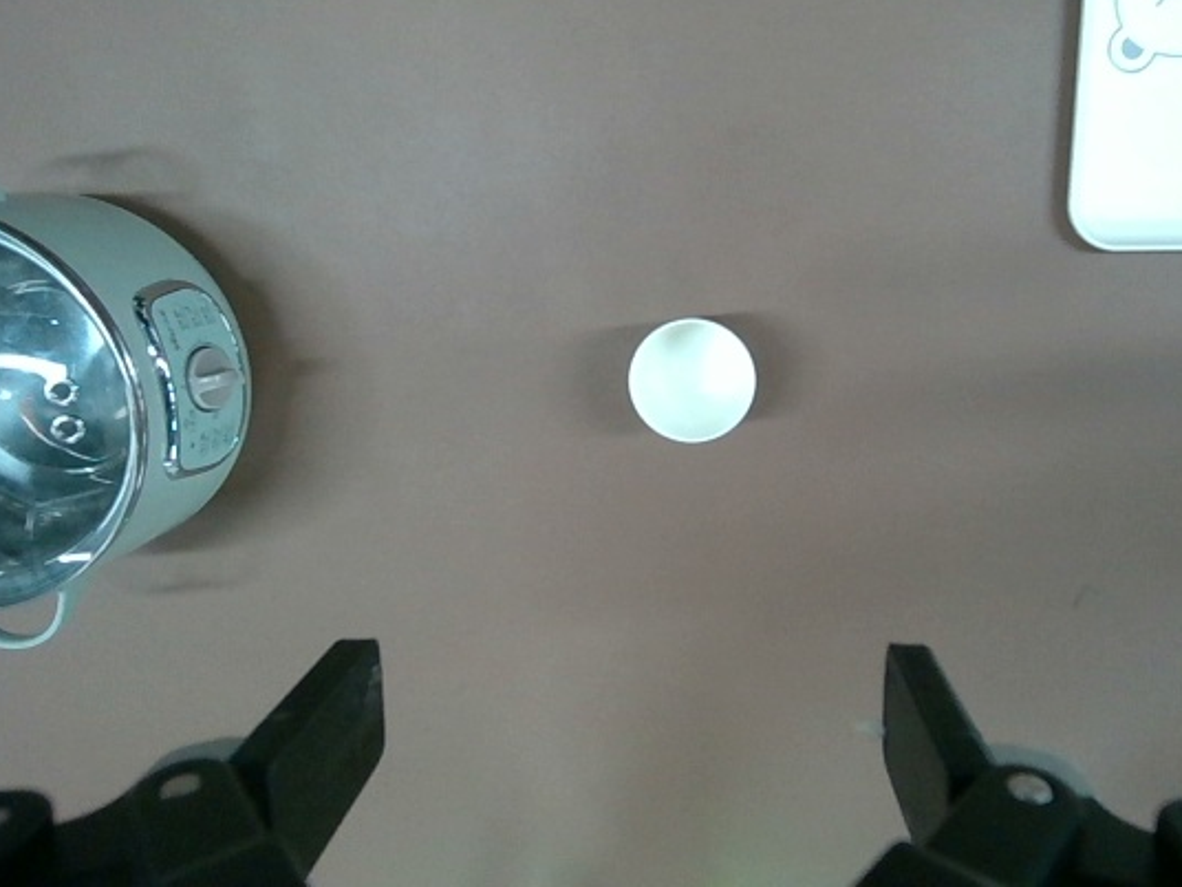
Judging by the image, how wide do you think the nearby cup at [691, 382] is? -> 7.7 cm
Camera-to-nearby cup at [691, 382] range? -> About 51.8 cm from the camera.
